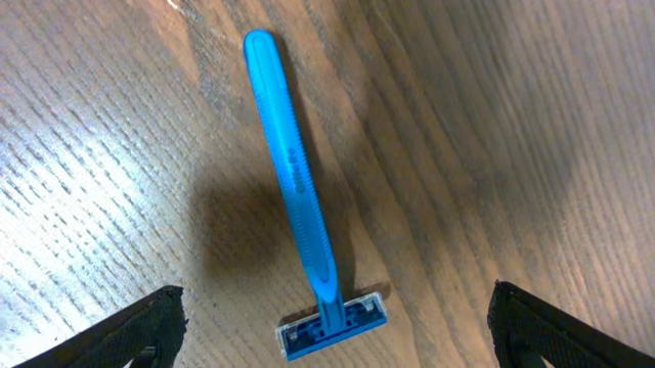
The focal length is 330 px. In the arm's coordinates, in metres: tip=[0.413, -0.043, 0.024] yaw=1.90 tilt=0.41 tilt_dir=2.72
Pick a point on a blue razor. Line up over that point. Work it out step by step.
Blue razor: pixel (299, 194)
Spot straight below the gripper: (311, 276)
Offset right in the picture ~ -0.003 m
Offset up in the picture ~ 0.028 m
Picture right, in the arm's axes = (cos(yaw), sin(yaw)) = (cos(1.90), sin(1.90)) = (-0.323, 0.946)
Picture up, in the arm's axes = (-sin(yaw), cos(yaw)) = (-0.946, -0.323)
Move = offset right * picture right + offset up * picture up = -0.003 * (-0.323, 0.946) + 0.028 * (-0.946, -0.323) = (-0.026, -0.012) m
Goal = tip + move = (0.413, -0.043) + (-0.026, -0.012) = (0.387, -0.055) m
Length of the move = sqrt((-0.026)**2 + (-0.012)**2) = 0.029 m
Already lined up (within 0.02 m)? 0.029 >= 0.02, so no
